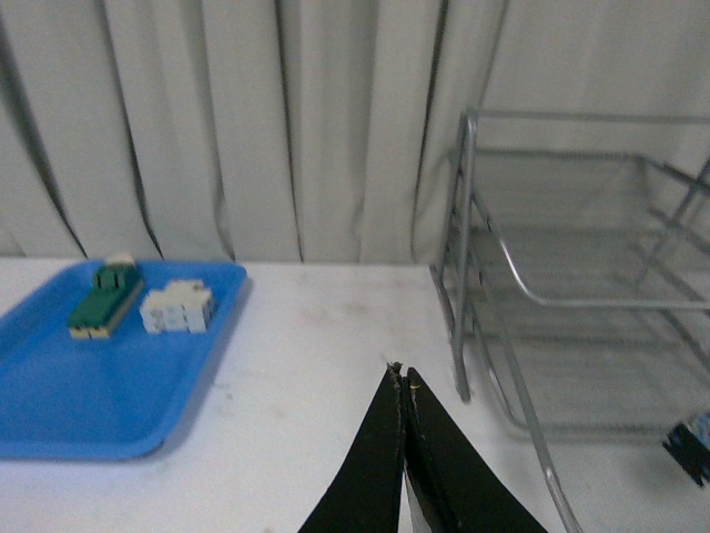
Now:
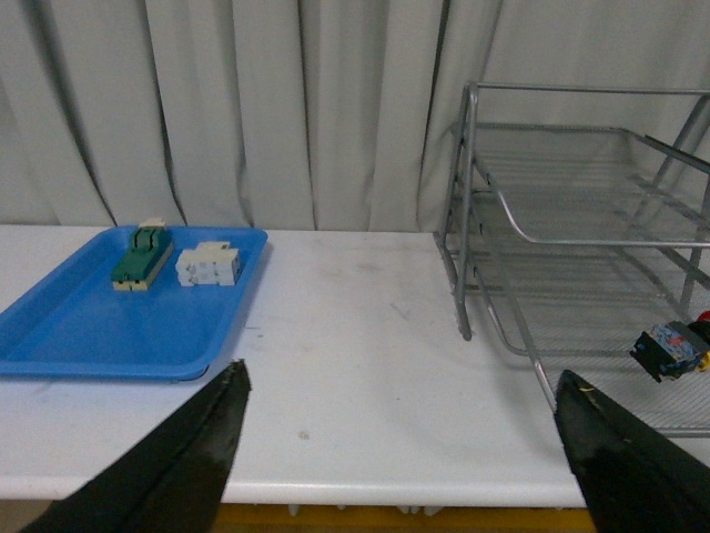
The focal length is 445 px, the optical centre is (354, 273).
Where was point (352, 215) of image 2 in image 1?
[340, 248]
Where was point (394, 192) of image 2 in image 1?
[386, 224]
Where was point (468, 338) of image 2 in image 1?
[466, 399]
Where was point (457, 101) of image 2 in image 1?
[455, 125]
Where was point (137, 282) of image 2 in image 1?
[96, 329]
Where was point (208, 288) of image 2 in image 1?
[176, 334]
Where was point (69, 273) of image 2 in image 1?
[21, 318]
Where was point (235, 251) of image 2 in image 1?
[207, 292]
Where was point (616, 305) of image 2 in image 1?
[634, 358]
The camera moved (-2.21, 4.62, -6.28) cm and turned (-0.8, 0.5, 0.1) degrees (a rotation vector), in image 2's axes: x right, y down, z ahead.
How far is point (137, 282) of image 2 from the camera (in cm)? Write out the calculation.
Same point in image 1: (96, 329)
Lens distortion: small
Without the rotation = (96, 329) rotated by (0.8, -0.5, -0.1) degrees = (91, 323)
Parallax in x = 91 - 137 = -46 px
Pixels from centre = 91 - 354 = -263 px
Depth = (focal length * move right - pixels from centre * move ahead) / parallax = (445 * (-2.21) - (-263) * (-6.28)) / (-46) = (-983.45 - 1651.64) / (-46) = -2635.09 / (-46) = 57.3 cm
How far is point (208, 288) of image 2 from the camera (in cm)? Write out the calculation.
Same point in image 1: (176, 334)
Lens distortion: small
Without the rotation = (176, 334) rotated by (0.8, -0.5, -0.1) degrees = (172, 328)
Parallax in y = 328 - 288 = 40 px
Pixels from centre = 328 - 273 = 55 px
Depth = (focal length * move down - pixels from centre * move ahead) / parallax = (445 * 4.62 - 55 * (-6.28)) / 40 = (2055.9 - (-345.4)) / 40 = 2401.3 / 40 = 60.0 cm
